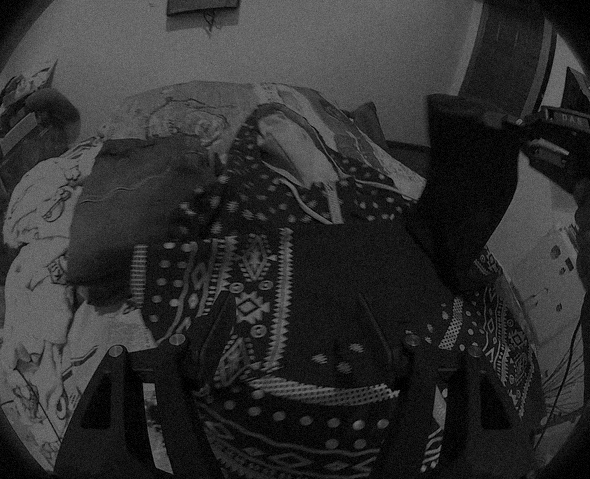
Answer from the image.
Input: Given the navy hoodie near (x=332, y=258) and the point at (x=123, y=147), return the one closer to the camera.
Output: The navy hoodie near (x=332, y=258).
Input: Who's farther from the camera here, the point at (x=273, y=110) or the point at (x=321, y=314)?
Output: The point at (x=273, y=110).
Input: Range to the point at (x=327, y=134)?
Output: Approx. 53.8 centimetres.
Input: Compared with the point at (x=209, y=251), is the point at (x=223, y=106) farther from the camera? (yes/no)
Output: Yes.
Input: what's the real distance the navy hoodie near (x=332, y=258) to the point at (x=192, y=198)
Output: Approx. 15.4 centimetres.
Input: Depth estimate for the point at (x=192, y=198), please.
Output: Approx. 19.9 centimetres.
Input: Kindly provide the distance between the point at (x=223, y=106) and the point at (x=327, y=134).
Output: Approx. 29.6 centimetres.
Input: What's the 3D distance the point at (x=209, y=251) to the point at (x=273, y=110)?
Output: Approx. 36.4 centimetres.
